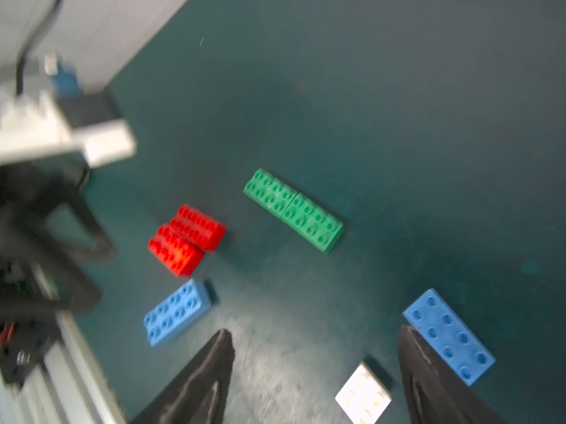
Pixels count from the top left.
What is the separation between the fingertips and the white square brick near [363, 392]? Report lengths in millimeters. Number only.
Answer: 146
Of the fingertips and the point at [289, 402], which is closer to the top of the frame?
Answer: the fingertips
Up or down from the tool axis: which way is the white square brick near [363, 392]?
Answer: down
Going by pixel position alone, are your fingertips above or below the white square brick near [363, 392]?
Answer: above
